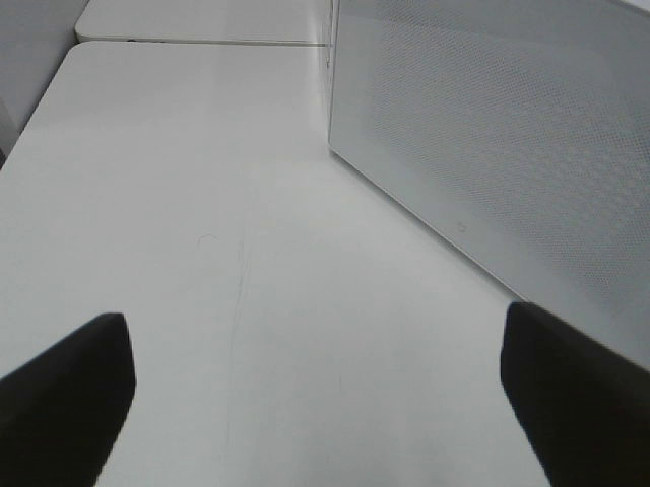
depth at pixel 439,100: 38 centimetres
the microwave door @ 507,142 to pixel 471,136 straight line: 3 centimetres
sensor-to-pixel 516,326 distance: 11 centimetres
pixel 606,129-to-microwave door @ 507,142 depth gap: 6 centimetres
